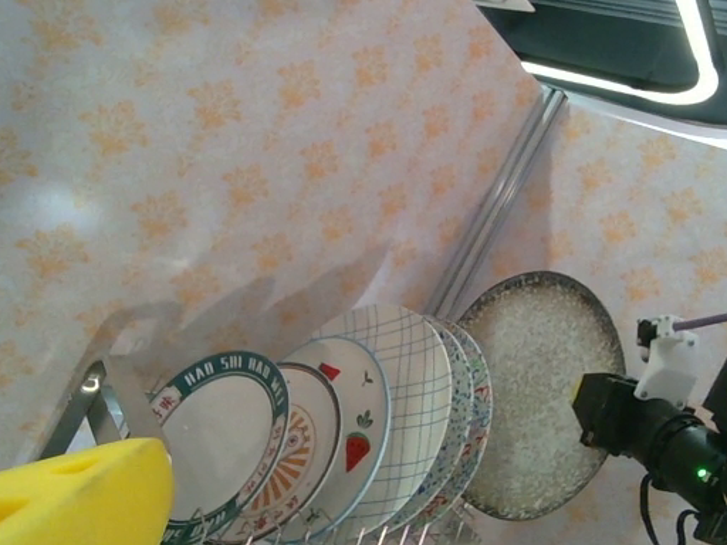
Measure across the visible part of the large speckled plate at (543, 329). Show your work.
Real size ≈ 25.6 cm
Edges: (539, 271), (547, 512)
Apparent size = √((547 - 539)² + (512 - 271)²) = 241 px
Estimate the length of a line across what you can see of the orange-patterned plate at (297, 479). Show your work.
Real size ≈ 15.1 cm
Edges: (256, 538), (322, 376)
Apparent size = √((322 - 256)² + (538 - 376)²) = 175 px
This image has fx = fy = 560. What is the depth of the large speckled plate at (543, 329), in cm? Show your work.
Distance from the camera = focal length × real size / apparent size = 560 × 25.6 / 241 = 59.5 cm
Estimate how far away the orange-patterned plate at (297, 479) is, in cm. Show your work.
Distance from the camera = focal length × real size / apparent size = 560 × 15.1 / 175 = 48.3 cm
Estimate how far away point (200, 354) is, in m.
0.656
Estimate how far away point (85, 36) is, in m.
0.448
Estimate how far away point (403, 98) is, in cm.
71.3
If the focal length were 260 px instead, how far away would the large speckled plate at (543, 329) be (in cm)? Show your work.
Distance from the camera = focal length × real size / apparent size = 260 × 25.6 / 241 = 27.6 cm
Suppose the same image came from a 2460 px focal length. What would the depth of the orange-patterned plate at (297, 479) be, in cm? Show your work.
Distance from the camera = focal length × real size / apparent size = 2460 × 15.1 / 175 = 212.3 cm
